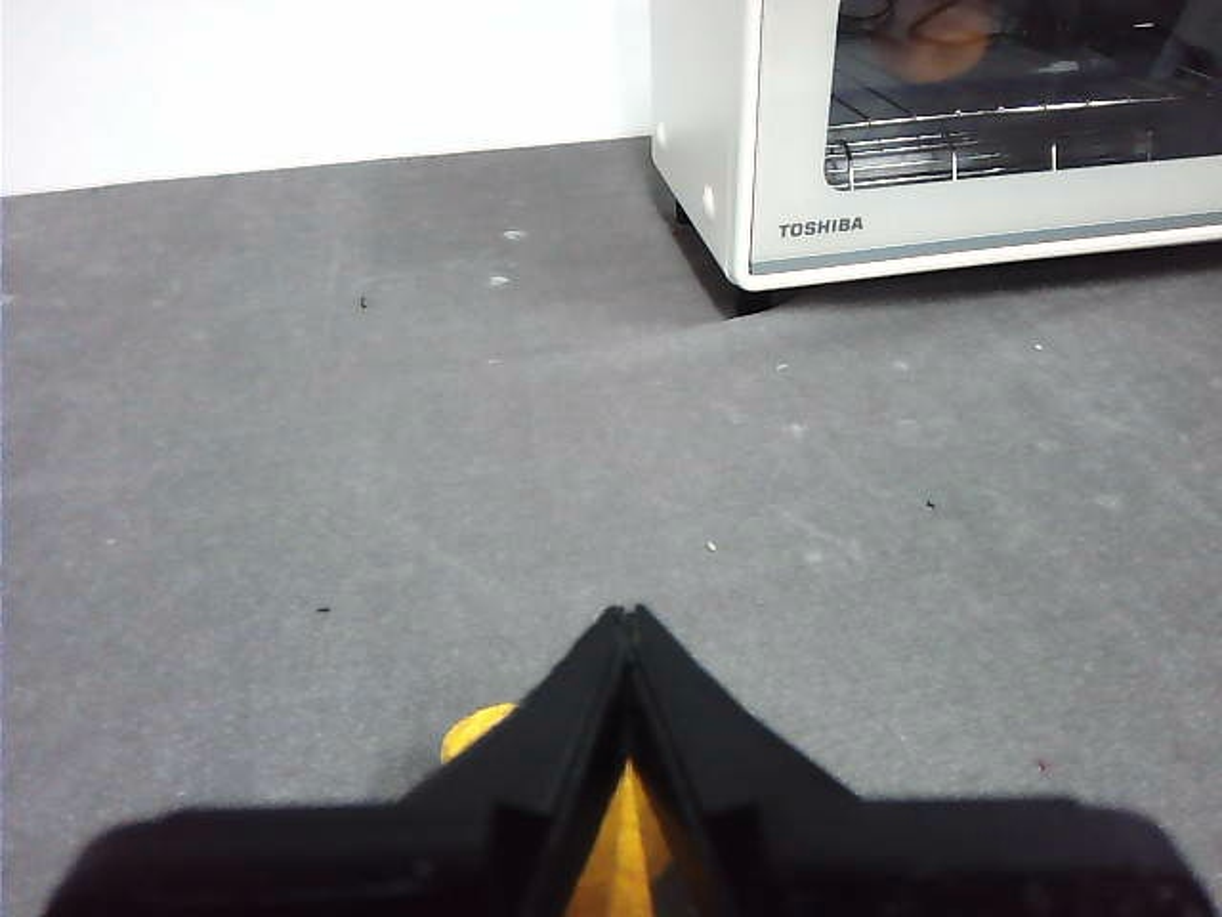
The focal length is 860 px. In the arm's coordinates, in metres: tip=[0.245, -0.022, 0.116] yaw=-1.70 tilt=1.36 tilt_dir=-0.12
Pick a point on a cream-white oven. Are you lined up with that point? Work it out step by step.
Cream-white oven: at (842, 138)
Going straight down, the gripper lands: below the picture
Gap right in the picture ≈ 0.095 m
Gap up in the picture ≈ 0.314 m
Picture right, in the arm's axes = (cos(yaw), sin(yaw)) = (cos(-1.70), sin(-1.70)) = (-0.129, -0.992)
Picture up, in the arm's axes = (-sin(yaw), cos(yaw)) = (0.992, -0.129)
Move = gap right * picture right + gap up * picture up = 0.095 * (-0.129, -0.992) + 0.314 * (0.992, -0.129) = (0.299, -0.135) m
New position = tip + move = (0.245, -0.022) + (0.299, -0.135) = (0.544, -0.157) m
Length of the move = sqrt(0.299^2 + (-0.135)^2) = 0.328 m
Lined up (within 0.02 m)? 0.328 >= 0.02, so no
